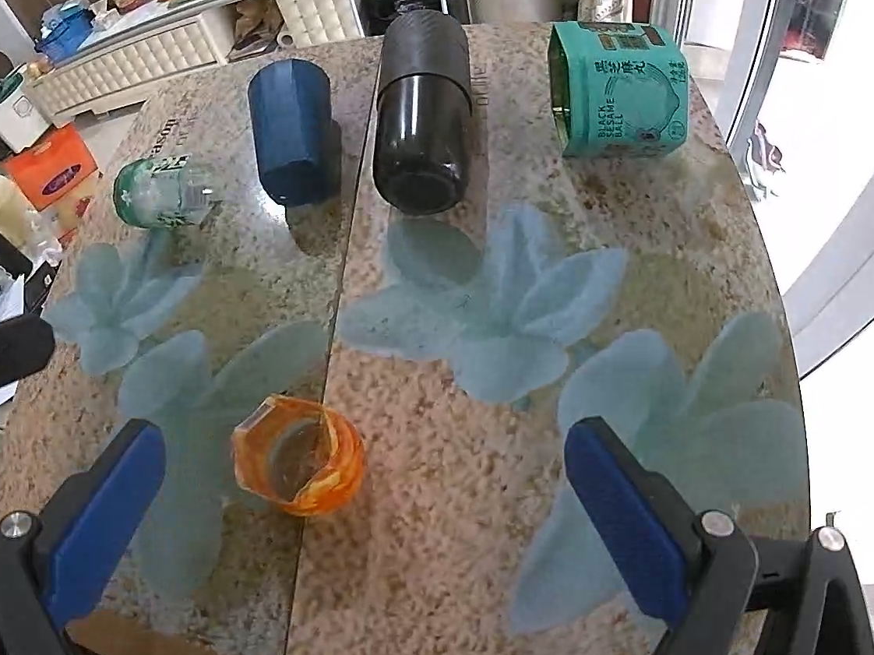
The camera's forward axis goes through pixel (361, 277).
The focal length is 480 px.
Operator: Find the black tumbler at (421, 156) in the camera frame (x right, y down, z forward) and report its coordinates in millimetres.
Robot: (35, -84, 305)
